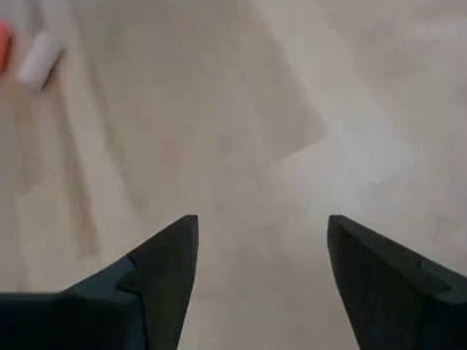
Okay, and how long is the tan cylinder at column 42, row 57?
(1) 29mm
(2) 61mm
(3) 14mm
2

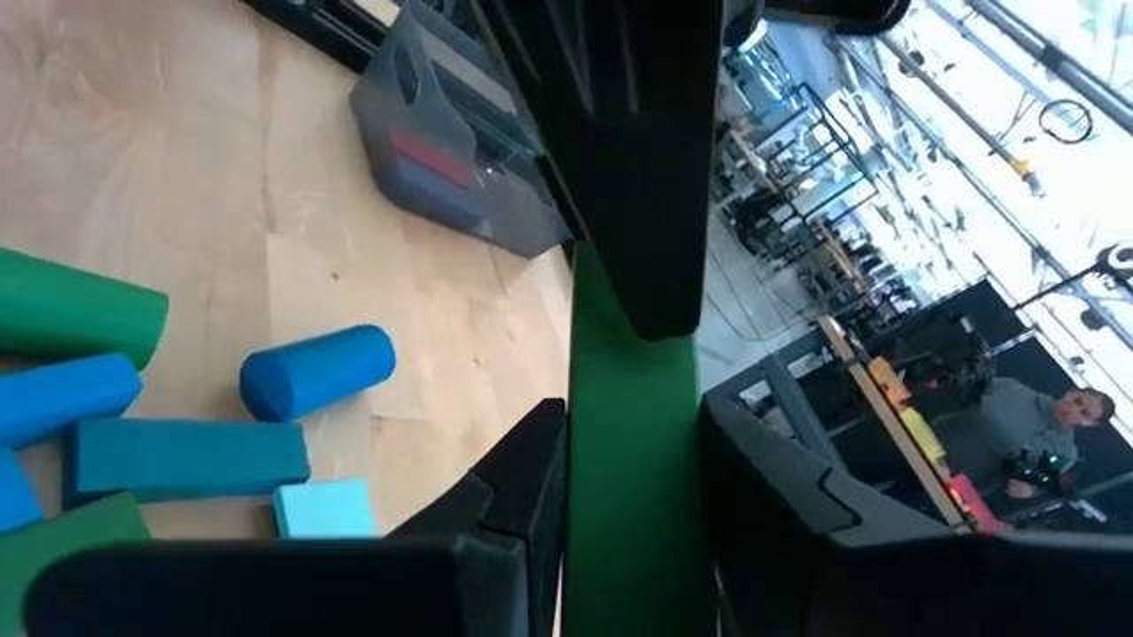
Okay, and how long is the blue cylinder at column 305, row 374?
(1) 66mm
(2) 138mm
1

